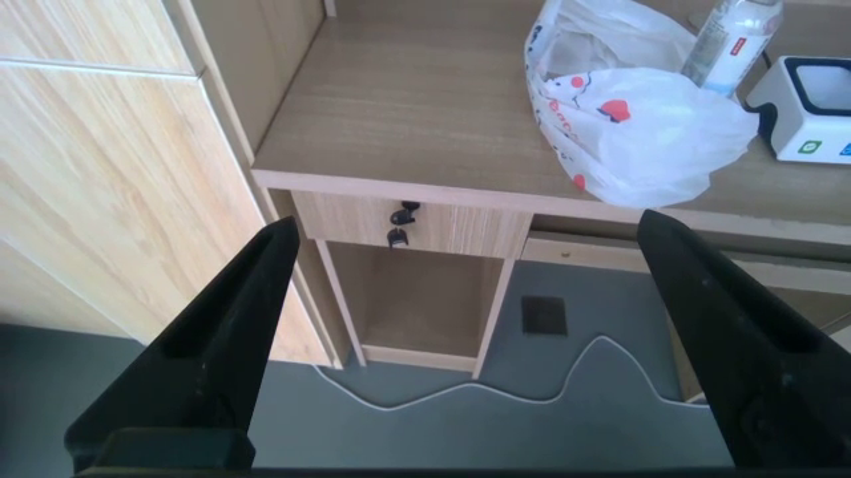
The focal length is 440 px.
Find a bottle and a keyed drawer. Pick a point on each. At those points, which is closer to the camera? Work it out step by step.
Bottle: at (742, 24), depth ≈ 38.4 cm
Keyed drawer: at (456, 230), depth ≈ 54.8 cm
Depths: 38.4 < 54.8
Answer: bottle
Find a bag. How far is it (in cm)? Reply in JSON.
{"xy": [642, 132], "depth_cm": 39.2}
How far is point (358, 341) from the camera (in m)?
0.920
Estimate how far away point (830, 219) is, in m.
0.463
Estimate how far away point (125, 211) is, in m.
0.576
